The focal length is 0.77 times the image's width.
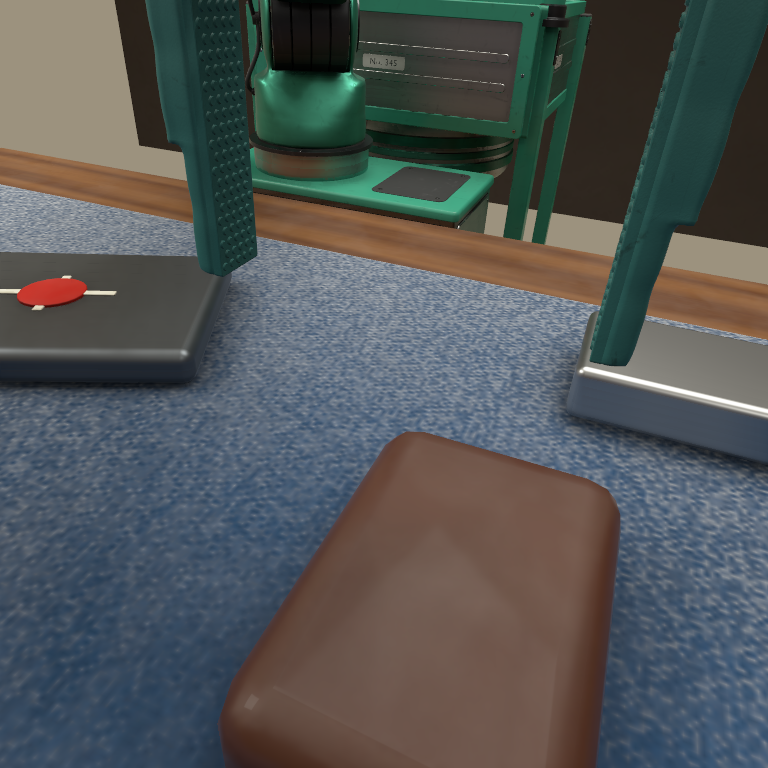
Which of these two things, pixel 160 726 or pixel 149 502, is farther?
pixel 149 502

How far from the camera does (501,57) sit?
847 millimetres

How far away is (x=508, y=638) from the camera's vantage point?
0.188m

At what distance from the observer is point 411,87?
917 mm

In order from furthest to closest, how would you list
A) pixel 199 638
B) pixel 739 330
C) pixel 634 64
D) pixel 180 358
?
1. pixel 634 64
2. pixel 739 330
3. pixel 180 358
4. pixel 199 638

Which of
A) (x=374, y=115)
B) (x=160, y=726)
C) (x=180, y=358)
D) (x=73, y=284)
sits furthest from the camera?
(x=374, y=115)

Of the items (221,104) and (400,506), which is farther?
(400,506)

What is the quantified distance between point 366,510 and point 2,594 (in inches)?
6.03

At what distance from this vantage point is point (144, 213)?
68.4 cm

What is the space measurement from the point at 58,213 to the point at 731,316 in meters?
0.664

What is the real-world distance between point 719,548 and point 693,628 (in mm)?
53

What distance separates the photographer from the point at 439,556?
8.42 inches

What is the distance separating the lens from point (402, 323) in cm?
45.5

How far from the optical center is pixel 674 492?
0.313m

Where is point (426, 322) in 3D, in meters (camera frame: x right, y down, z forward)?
(0.033, -0.047, 0.459)

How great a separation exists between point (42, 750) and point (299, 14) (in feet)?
2.619

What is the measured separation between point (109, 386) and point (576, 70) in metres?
1.160

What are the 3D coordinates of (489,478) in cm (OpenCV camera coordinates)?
(4.4, 3.9, 24.9)

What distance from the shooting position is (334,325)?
447 millimetres

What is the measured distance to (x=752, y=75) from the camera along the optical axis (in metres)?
2.709

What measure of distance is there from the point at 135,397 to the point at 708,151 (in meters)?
0.321

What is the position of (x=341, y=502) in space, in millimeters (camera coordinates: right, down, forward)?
(-21, 59, 295)
